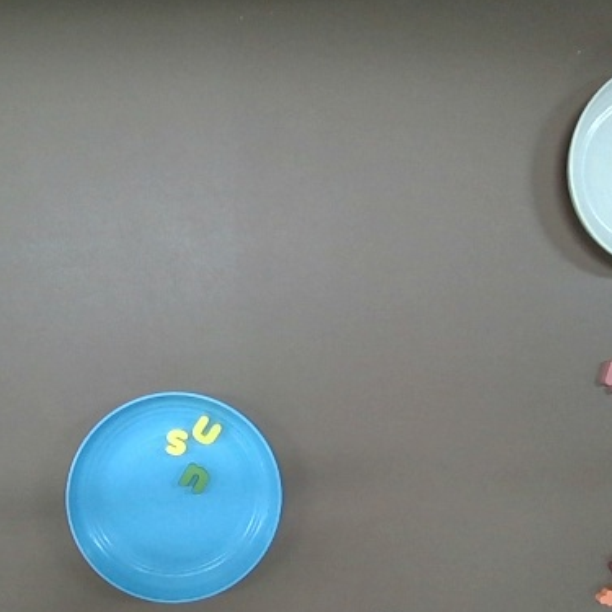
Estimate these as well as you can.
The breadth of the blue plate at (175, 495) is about 19.7 cm.
